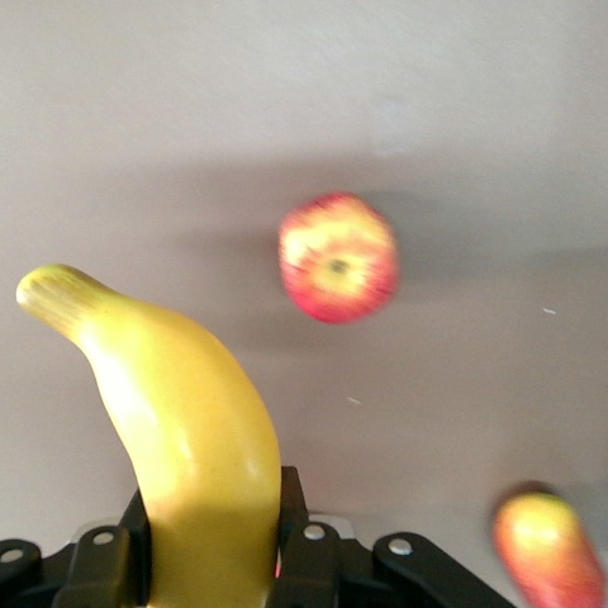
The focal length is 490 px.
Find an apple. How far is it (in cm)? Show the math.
Position in the image: (544, 545)
Opposite edges: (509, 574), (586, 535)
Apparent span = sqrt((586 - 509)**2 + (574 - 535)**2) = 86 px
Real span ~ 6.0 cm
Distance from the camera = focal length * real span / apparent span = 490 * 6.0 / 86 = 34.2 cm
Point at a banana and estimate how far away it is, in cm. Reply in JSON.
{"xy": [189, 414], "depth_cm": 12.1}
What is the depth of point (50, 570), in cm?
11.1
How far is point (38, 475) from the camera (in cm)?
43.1
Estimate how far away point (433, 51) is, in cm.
27.3
